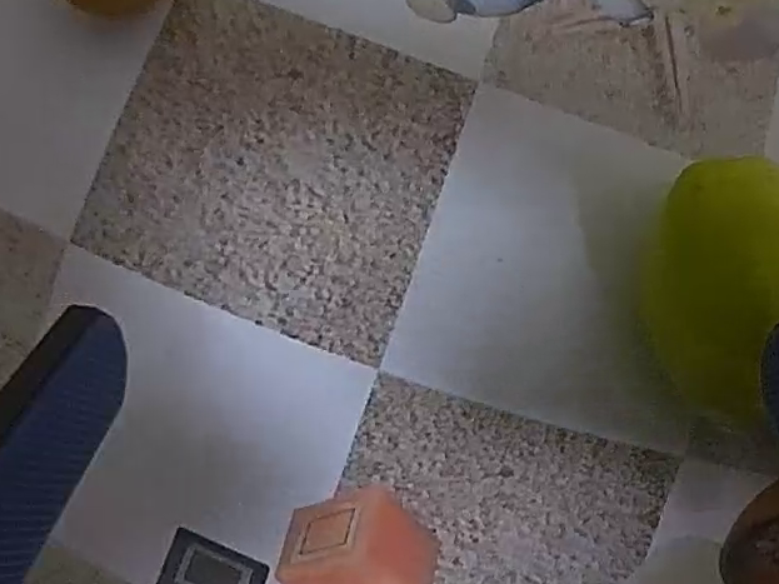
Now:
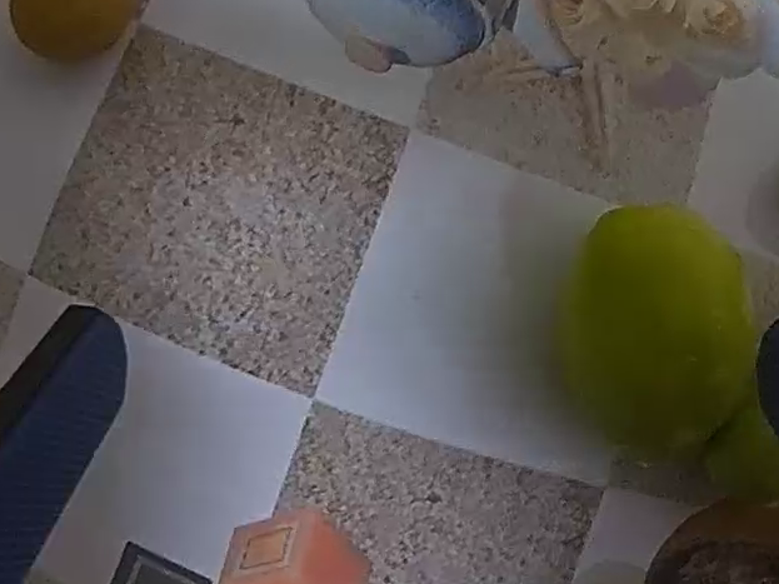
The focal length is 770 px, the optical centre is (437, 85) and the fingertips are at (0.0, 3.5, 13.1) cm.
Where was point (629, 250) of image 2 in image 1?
[711, 206]
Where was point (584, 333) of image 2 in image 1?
[663, 294]
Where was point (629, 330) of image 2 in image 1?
[710, 291]
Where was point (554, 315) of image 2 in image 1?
[632, 276]
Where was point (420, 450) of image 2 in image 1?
[491, 423]
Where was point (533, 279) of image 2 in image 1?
[609, 238]
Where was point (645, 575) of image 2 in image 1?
[720, 550]
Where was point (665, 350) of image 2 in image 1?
[748, 311]
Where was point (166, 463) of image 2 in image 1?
[221, 442]
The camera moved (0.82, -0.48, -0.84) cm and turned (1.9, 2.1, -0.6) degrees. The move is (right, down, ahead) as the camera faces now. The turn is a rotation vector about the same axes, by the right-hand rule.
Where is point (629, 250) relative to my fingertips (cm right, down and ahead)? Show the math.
Same point in image 1: (711, 206)
Lens distortion: too large to triangulate
Depth: about 13.4 cm
Right of the camera: about 3.5 cm
Down from the camera: about 3.0 cm
From the fingertips = (right, down, depth) - fingertips = (3.5, 3.0, 13.4) - (0.0, 3.5, 13.1) = (3.5, -0.5, 0.3) cm
Between the fingers? maybe
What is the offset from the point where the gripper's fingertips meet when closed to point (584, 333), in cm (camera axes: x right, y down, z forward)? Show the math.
Same point in image 1: (663, 294)
Lens distortion: too large to triangulate
Depth: about 13.4 cm
Right of the camera: about 2.7 cm
Down from the camera: about 4.5 cm
From the fingertips = (right, down, depth) - fingertips = (2.7, 4.5, 13.4) - (0.0, 3.5, 13.1) = (2.7, 1.0, 0.3) cm
Between the fingers? maybe
